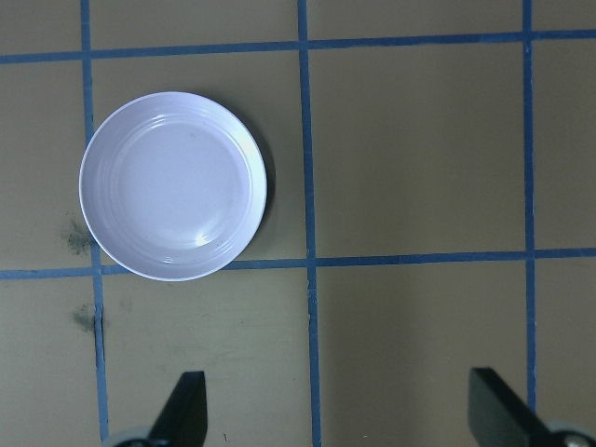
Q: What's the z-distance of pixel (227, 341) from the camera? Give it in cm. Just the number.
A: 48.0
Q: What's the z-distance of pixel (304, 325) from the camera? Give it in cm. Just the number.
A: 47.8
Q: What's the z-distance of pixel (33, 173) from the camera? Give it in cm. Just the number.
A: 47.9
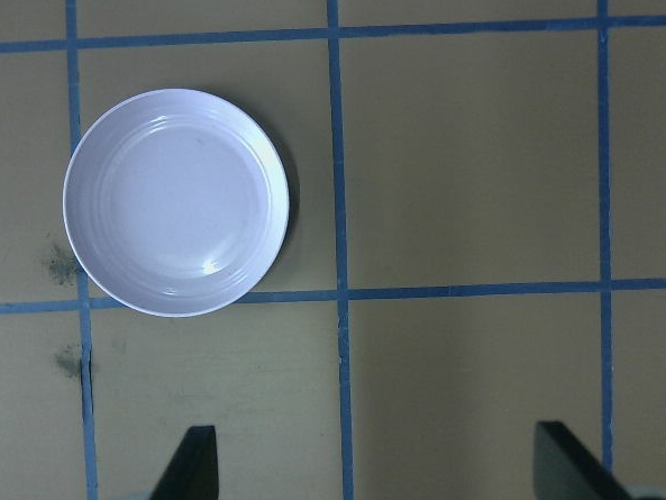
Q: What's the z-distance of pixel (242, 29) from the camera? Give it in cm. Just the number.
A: 46.9
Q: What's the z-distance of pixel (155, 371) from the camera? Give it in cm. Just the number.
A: 48.3
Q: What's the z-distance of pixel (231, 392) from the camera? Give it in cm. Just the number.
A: 48.3
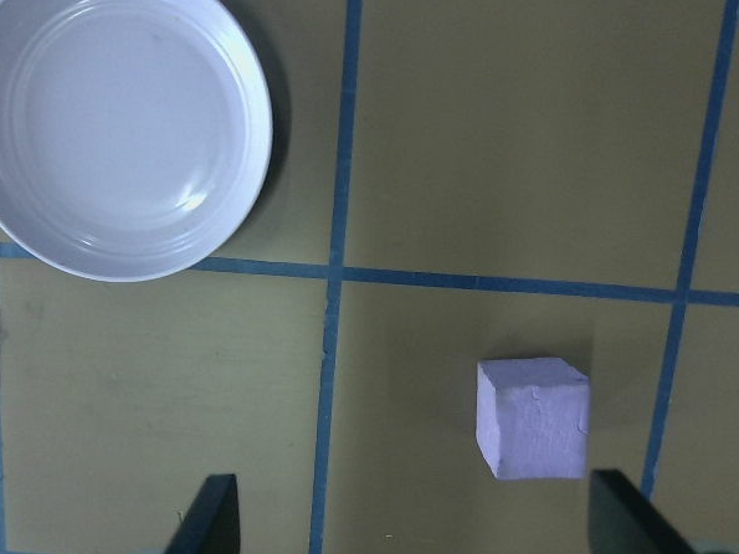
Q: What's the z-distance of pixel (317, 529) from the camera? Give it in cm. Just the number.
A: 43.0
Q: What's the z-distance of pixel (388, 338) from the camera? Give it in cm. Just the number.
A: 40.3
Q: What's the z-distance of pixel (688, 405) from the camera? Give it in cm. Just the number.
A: 41.0
